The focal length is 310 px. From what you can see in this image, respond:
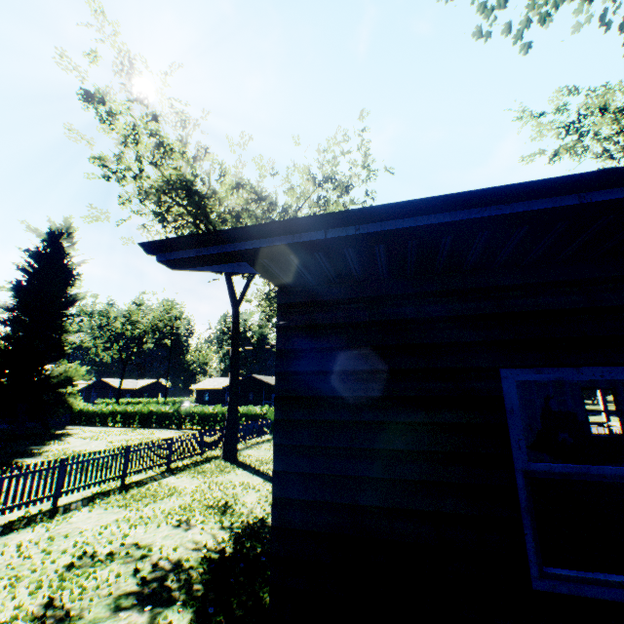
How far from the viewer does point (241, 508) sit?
9.39 meters

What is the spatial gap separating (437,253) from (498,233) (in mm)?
469

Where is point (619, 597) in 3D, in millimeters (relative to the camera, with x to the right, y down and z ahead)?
(2122, 1967, 2152)

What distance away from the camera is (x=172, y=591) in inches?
215

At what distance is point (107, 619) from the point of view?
4785 mm

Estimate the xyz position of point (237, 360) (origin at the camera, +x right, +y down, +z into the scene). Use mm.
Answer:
(-4199, 2717, 17562)

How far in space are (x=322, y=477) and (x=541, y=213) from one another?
2658mm

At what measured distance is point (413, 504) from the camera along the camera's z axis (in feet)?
8.63

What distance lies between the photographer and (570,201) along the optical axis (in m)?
1.72

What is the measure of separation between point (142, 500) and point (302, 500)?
9888mm

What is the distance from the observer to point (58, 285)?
28.4m

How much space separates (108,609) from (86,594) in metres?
0.75

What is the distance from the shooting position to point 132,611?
4953mm

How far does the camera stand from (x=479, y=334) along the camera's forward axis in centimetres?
281

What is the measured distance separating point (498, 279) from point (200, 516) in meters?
9.78

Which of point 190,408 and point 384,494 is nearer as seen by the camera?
point 384,494

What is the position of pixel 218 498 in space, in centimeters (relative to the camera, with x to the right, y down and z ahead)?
(-306, 614, 1027)

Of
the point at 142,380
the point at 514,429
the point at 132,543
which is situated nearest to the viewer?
the point at 514,429

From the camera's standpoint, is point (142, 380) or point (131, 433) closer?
point (131, 433)

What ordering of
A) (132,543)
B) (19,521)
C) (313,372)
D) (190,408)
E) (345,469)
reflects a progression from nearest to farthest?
(345,469)
(313,372)
(132,543)
(19,521)
(190,408)

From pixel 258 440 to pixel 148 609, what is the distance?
736 inches

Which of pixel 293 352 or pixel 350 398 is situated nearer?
pixel 350 398

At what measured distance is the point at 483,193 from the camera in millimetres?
1779
